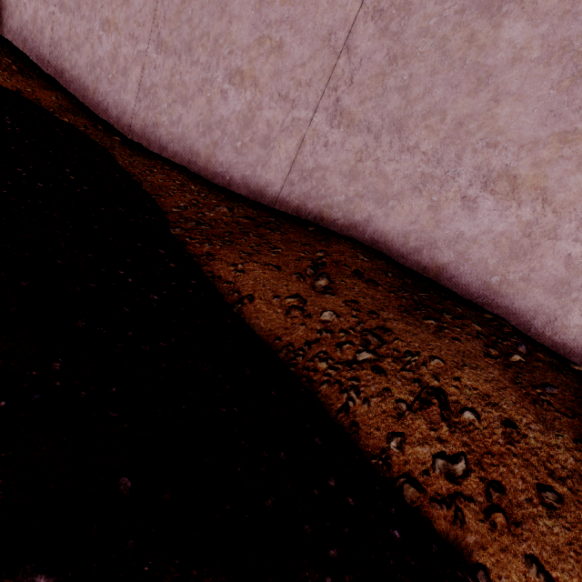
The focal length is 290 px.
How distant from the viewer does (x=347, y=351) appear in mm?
2111

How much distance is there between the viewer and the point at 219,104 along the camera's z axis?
15.5ft

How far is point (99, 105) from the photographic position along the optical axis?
21.1ft

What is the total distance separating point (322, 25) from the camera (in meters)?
3.73

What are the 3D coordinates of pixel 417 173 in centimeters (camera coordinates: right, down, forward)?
(146, -135, 335)

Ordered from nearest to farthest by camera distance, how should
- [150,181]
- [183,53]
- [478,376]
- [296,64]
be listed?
[478,376] < [296,64] < [150,181] < [183,53]

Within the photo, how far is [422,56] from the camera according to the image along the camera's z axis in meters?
3.20

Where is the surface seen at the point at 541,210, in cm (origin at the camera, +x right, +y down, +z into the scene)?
(243, -78, 283)

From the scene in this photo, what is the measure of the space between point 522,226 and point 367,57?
8.64ft

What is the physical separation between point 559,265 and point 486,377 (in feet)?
5.55

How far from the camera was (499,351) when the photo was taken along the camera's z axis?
2.36 metres

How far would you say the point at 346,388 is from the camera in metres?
1.91

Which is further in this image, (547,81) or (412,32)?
(412,32)

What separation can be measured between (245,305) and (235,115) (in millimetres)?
3634

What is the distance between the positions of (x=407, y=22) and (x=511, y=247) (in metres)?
2.73

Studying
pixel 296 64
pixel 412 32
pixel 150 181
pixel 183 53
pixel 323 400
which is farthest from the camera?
pixel 183 53

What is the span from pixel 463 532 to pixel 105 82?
29.0ft

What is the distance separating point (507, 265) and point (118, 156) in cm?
592

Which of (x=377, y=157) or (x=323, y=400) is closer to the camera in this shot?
(x=323, y=400)

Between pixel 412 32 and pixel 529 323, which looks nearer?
pixel 529 323

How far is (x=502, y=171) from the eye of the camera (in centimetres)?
295

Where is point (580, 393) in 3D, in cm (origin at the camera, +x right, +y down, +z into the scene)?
(219, 77, 220)

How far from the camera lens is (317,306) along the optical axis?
7.95ft
